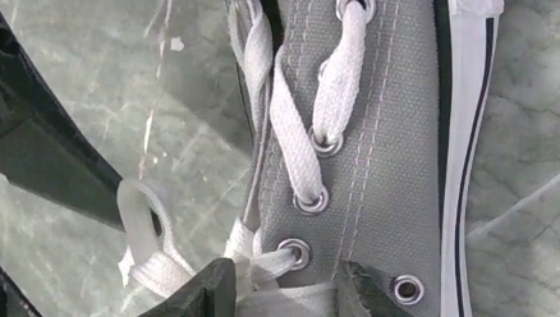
| the point at (184,69) compared to the point at (30,285), nearer | point at (184,69) |
| the point at (242,251) to the point at (497,307) straight line (mm) | 87 |
| the point at (497,307) distance from viewpoint (mm) | 172 |
| dist the point at (133,288) to the point at (446,45) (mm) | 244 |
| the point at (225,104) z distance from camera (mm) | 237 |
| the point at (133,288) depth value (mm) | 319 |
| sensor-to-point at (242,251) distance (mm) | 146 |
| estimated depth of the point at (446,45) (mm) | 136 |
